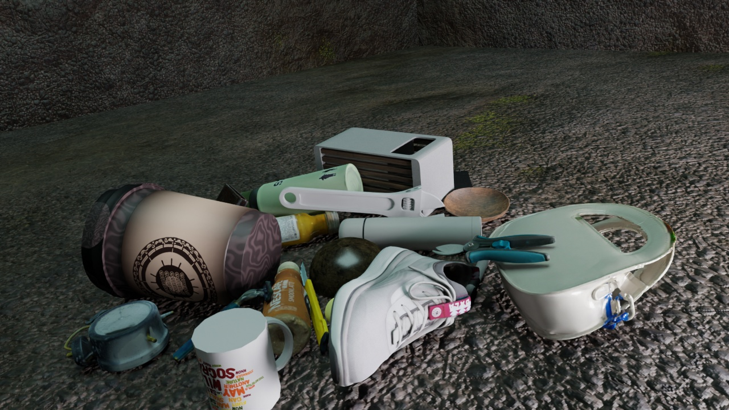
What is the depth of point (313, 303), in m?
0.69
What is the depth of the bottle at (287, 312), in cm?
67.8
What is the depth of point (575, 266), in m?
0.59
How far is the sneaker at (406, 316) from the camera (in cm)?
59.3
